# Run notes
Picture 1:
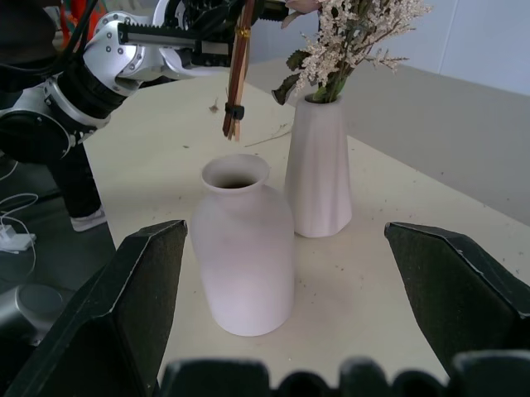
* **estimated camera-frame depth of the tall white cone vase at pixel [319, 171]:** 316 mm
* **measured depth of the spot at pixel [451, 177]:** 445 mm
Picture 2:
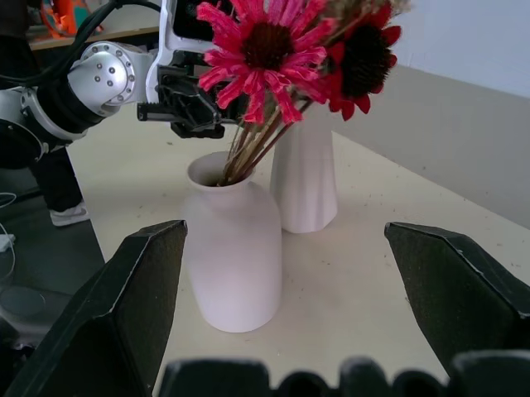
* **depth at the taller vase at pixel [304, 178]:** 325 mm
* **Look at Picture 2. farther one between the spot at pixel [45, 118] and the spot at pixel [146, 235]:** The spot at pixel [45, 118]
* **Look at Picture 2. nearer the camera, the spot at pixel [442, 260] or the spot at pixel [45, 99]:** The spot at pixel [442, 260]
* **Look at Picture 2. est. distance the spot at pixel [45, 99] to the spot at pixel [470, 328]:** 361 mm
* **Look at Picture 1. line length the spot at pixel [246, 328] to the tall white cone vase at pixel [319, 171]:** 158 mm
